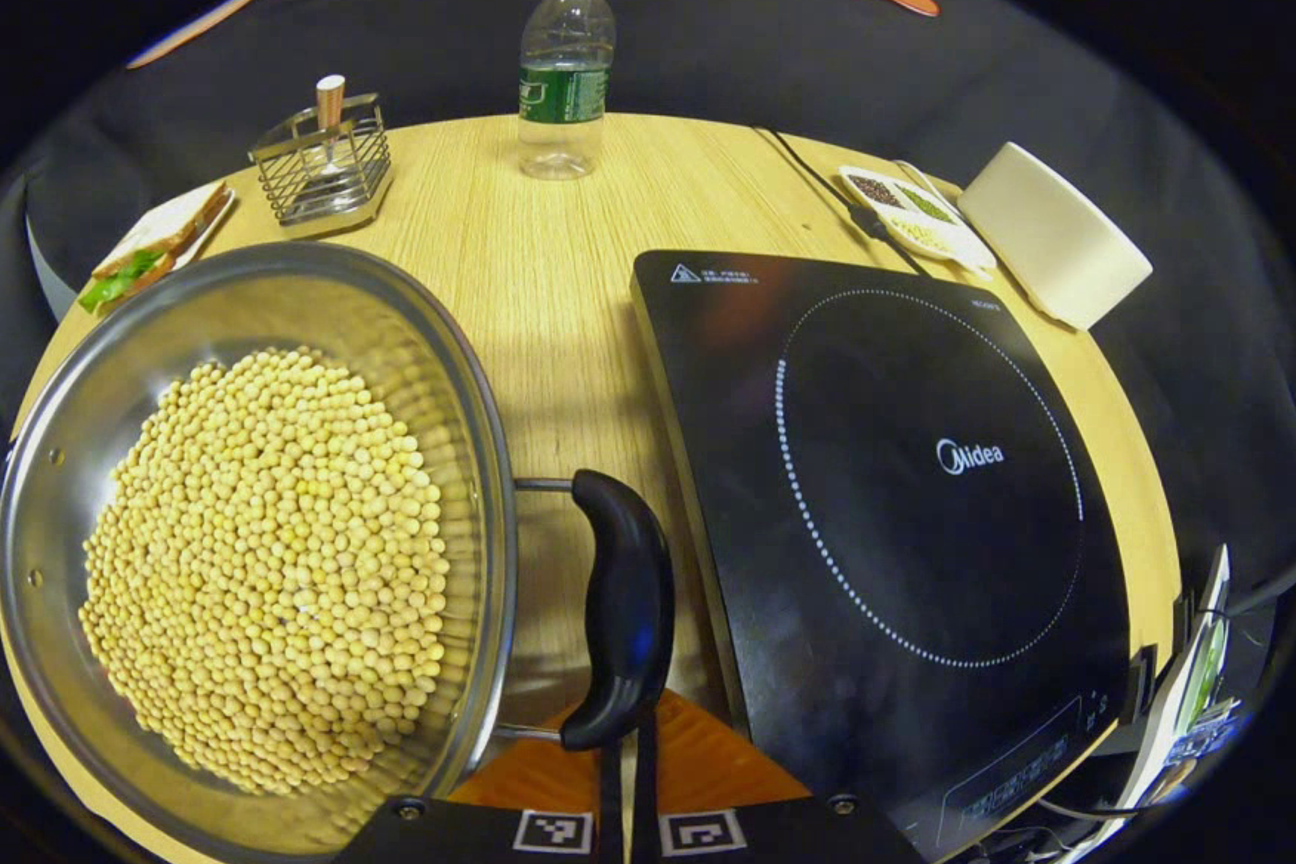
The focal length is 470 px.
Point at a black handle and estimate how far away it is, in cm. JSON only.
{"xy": [629, 591], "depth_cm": 10.7}
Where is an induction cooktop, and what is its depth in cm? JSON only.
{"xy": [885, 468], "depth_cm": 14.6}
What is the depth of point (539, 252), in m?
0.245
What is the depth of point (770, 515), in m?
0.136
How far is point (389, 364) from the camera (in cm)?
16.8
